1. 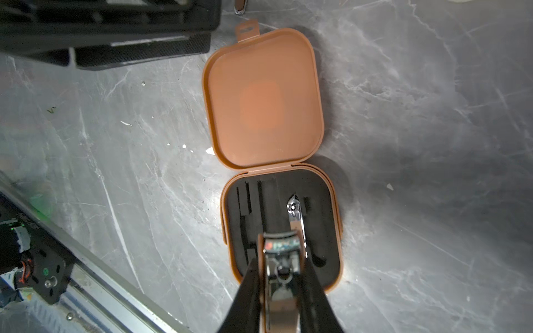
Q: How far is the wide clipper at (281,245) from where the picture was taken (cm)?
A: 7.7 centimeters.
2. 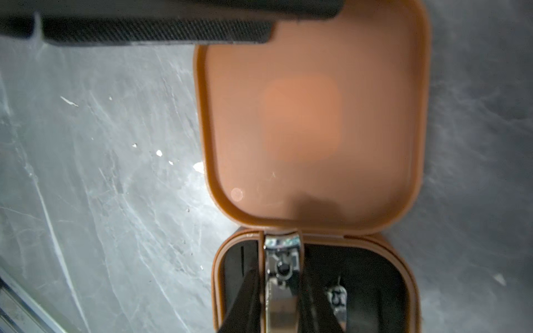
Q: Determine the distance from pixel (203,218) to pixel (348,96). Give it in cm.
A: 11.5 centimeters.
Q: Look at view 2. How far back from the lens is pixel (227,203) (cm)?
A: 10.9 centimeters.
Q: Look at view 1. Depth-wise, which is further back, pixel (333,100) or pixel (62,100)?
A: Pixel (62,100).
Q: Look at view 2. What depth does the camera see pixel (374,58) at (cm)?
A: 9.4 centimeters.
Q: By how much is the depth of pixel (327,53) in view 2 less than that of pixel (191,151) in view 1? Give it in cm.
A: 11.4 centimeters.
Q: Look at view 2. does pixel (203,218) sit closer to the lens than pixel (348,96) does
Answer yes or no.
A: No.
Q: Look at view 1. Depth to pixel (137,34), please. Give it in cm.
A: 8.0 centimeters.
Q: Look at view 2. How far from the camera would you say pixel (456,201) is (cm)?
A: 9.8 centimeters.
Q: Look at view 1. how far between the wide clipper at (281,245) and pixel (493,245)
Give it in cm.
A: 18.3 centimeters.
